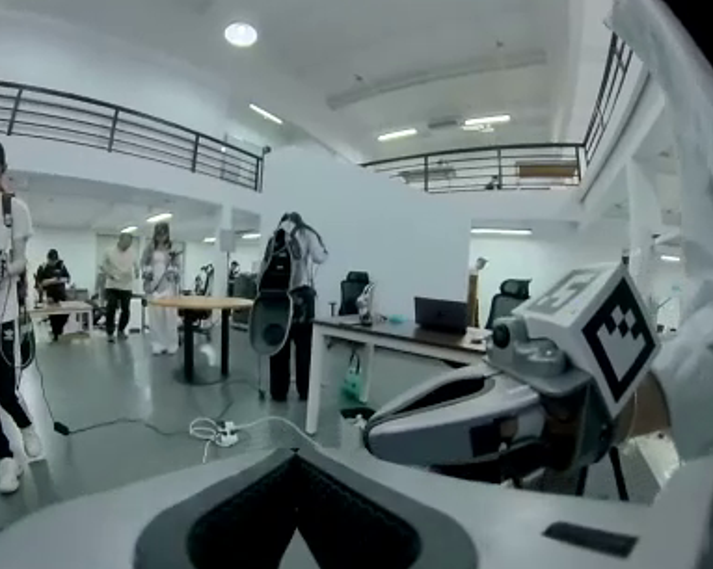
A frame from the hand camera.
**Can you tell how far pixel <73, 415> is from the camera, in m?**
1.19 m.

**Based on this photo, what's the distance between pixel <73, 415> and pixel <174, 105>, in m?**
5.43 m.

**Is pixel <108, 378> less than 4 m away from where the picture was taken? Reply YES or NO.**
YES.

**For this photo, is pixel <201, 198> or pixel <164, 183> closer to the camera?**
Pixel <164, 183>.

**Depth estimate for pixel <161, 196>, please. (Unit: m)**
3.99 m.

**Less than 9 m between the lens and pixel <174, 105>? Reply YES or NO.**
YES.

**Based on this photo, what's the distance between pixel <161, 196> and pixel <201, 198>, in m?**
0.76 m.

**Would you say pixel <412, 255> lies more than 1.8 m from where the camera is? Reply YES or NO.**
YES.

